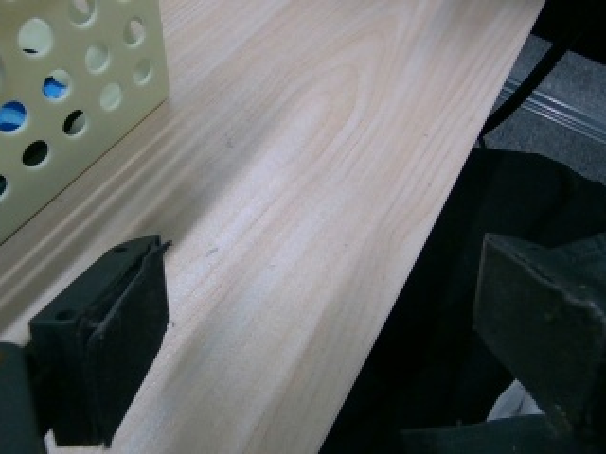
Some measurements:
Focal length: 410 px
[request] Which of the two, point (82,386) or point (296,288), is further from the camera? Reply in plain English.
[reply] Point (296,288) lies farther out.
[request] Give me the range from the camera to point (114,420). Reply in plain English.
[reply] Roughly 6.9 centimeters from the viewpoint.
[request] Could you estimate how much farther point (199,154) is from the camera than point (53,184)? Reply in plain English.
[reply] Something like 2.1 centimeters.
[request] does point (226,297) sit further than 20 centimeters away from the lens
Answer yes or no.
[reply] No
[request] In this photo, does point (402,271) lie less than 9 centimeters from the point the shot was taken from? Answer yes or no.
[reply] No
